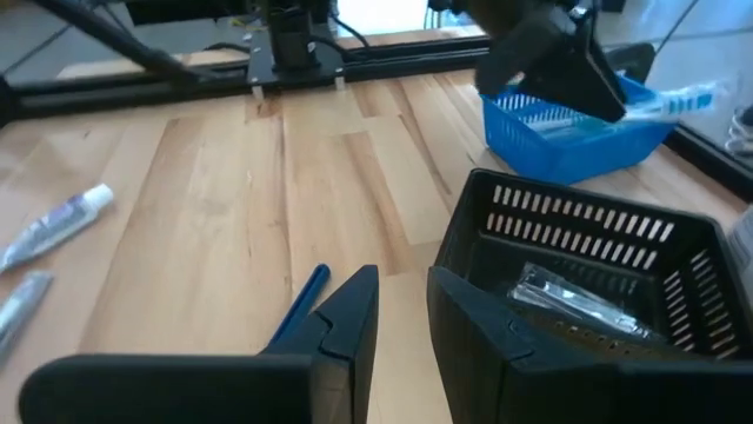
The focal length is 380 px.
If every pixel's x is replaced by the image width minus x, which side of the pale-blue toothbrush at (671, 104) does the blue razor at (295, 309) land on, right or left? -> Right.
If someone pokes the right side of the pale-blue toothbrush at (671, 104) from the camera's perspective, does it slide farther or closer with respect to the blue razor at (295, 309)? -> Closer.
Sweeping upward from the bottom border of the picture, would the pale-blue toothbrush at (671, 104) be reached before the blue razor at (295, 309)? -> No.
